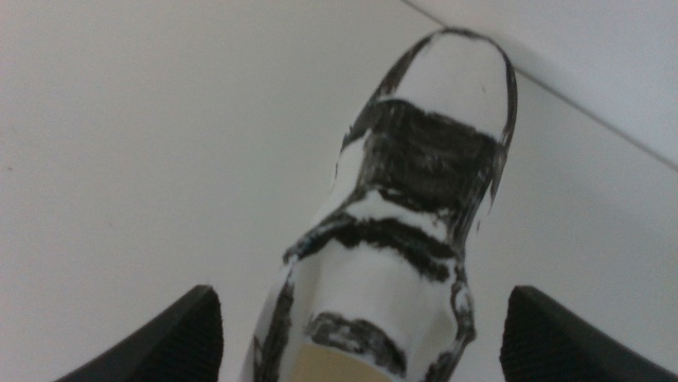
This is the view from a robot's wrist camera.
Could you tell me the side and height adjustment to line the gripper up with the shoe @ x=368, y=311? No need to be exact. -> 0cm to the right / 1cm up
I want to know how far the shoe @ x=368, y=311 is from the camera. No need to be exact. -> About 11cm
